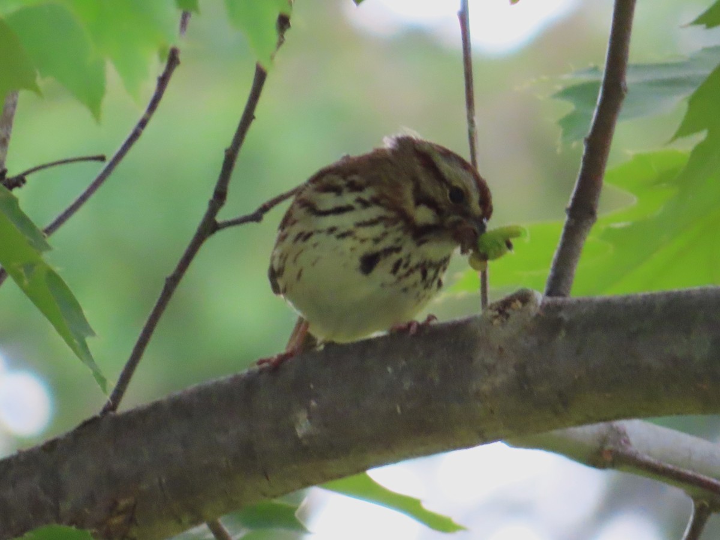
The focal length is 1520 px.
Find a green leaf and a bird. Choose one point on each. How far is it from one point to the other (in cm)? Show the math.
Green leaf: at (632, 236), depth: about 54.9 cm
Bird: at (375, 238), depth: about 59.3 cm
Offset in the image plane: about 9.2 cm
Depth offset = 59.3 - 54.9 = 4.4 cm
Distance = sqrt(offset in the image plane^2 + depth offset^2) = sqrt(9.2^2 + 4.4^2) = 10.2 cm
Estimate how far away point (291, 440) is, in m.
0.458
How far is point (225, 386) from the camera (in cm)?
47.7
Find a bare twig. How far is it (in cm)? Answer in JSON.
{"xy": [201, 230], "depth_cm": 51.0}
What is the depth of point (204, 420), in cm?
47.0
